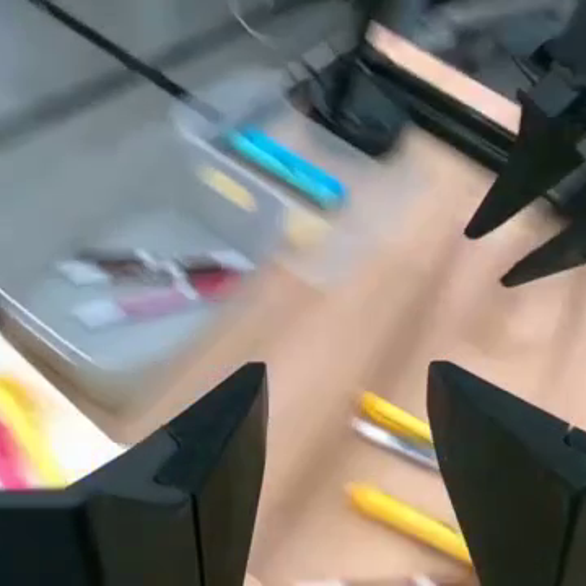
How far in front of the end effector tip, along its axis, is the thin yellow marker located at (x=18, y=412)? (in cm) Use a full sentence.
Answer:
Along the tool axis, the thin yellow marker located at (x=18, y=412) sits beyond the tool tip by 19.7 cm.
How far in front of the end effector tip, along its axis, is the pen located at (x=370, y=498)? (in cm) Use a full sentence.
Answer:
Along the tool axis, the pen located at (x=370, y=498) sits beyond the tool tip by 19.6 cm.
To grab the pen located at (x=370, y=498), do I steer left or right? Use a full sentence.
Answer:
Measured against the claw, the pen located at (x=370, y=498) lies right.
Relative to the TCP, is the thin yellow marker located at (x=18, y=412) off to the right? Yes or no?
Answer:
no
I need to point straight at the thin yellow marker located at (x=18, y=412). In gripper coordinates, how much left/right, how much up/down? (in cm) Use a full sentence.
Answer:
To line the gripper up with the thin yellow marker located at (x=18, y=412) in its own frame, it should move 19.6 cm left and 13.0 cm down.
